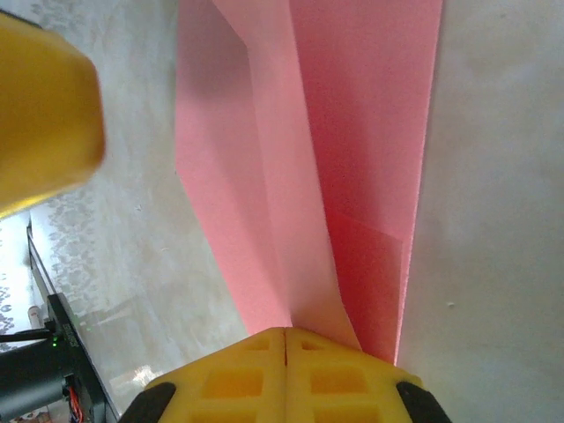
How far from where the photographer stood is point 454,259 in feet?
0.208

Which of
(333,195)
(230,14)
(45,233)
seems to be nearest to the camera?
(333,195)

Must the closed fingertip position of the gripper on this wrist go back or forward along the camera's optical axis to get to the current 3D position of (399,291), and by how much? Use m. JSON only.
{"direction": "back", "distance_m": 0.021}

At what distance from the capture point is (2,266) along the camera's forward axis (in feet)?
1.848

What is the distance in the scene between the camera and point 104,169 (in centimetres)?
21.7

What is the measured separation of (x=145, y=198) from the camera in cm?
17.1

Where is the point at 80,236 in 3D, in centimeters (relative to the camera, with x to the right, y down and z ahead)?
(-16.8, 1.8, 28.7)

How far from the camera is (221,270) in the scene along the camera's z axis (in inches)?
4.89

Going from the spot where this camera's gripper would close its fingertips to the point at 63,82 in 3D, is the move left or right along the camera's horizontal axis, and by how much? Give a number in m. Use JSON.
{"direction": "left", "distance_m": 0.033}

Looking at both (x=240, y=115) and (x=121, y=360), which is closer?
(x=240, y=115)

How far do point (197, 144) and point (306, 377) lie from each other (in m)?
0.089

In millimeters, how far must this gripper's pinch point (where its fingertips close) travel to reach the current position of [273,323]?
11

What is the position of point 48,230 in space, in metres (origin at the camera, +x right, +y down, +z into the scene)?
(-0.283, 0.018, 0.415)

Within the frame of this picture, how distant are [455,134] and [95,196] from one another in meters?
0.240

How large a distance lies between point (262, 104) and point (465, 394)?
0.081 m

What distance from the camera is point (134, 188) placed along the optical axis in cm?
18.0

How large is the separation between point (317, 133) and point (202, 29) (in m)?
0.064

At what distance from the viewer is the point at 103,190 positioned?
8.78 inches

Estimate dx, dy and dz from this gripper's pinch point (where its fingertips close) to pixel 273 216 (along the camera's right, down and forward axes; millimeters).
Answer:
(-3, -35, 3)

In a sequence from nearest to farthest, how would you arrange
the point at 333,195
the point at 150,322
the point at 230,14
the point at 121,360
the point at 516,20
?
the point at 516,20, the point at 333,195, the point at 230,14, the point at 150,322, the point at 121,360

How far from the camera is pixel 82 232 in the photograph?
0.280 metres

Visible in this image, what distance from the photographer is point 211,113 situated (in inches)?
4.55

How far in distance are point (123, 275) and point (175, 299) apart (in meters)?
0.073

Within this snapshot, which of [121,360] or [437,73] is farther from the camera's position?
[121,360]

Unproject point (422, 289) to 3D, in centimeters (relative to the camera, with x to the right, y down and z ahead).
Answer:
(2.8, 1.5, 6.9)

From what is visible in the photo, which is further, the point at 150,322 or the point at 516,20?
the point at 150,322
